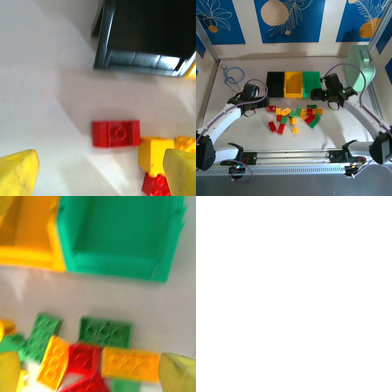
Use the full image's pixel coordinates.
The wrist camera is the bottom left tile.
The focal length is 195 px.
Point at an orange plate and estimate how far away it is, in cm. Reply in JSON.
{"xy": [130, 363], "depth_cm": 22.4}
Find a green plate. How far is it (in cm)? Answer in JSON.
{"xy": [106, 331], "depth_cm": 23.7}
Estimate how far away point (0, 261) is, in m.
0.27
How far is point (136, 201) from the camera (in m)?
0.26
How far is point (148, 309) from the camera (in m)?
0.24
